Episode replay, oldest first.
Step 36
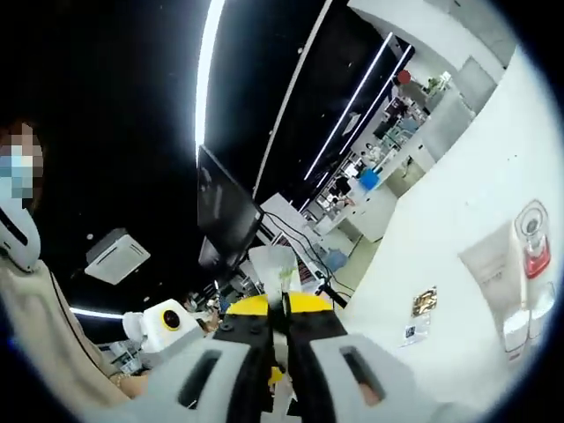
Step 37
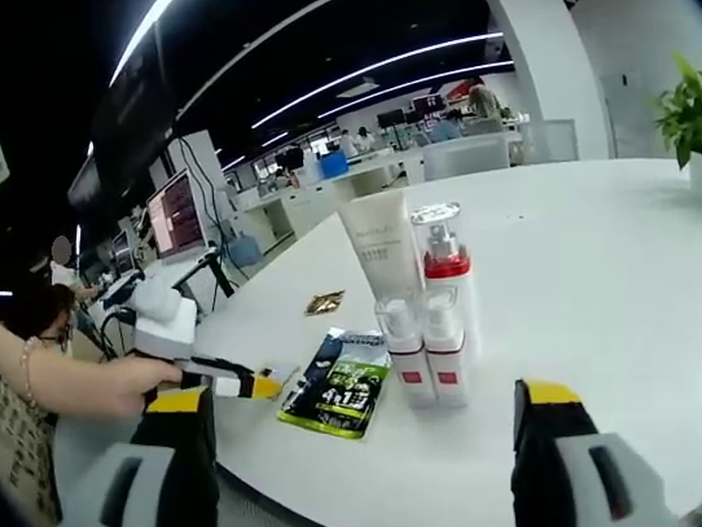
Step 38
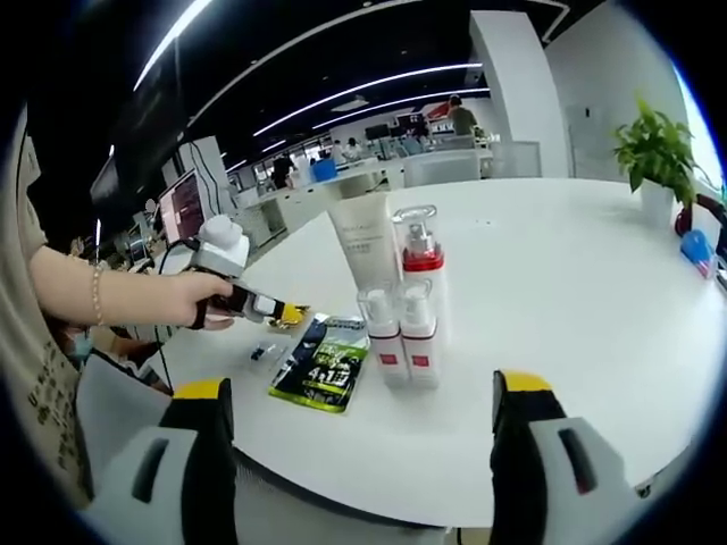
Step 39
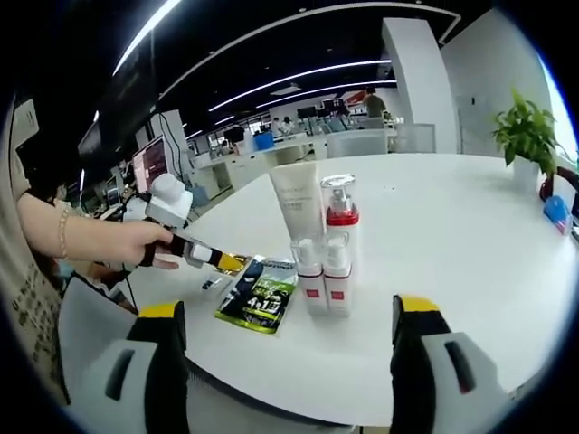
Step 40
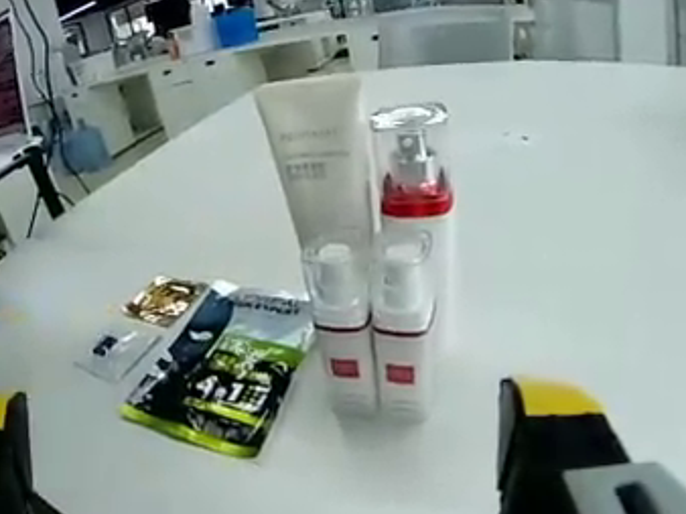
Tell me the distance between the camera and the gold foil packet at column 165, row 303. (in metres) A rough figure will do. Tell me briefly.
0.4 m.
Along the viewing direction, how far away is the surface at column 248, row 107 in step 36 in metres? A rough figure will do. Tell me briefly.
Approximately 2.2 m.
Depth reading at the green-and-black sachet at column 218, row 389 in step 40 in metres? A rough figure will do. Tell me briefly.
0.3 m from the camera.
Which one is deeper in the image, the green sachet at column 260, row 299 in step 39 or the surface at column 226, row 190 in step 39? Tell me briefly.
Looks like the surface at column 226, row 190 in step 39.
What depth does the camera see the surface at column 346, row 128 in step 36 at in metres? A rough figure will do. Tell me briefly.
Looks like 4.9 m.
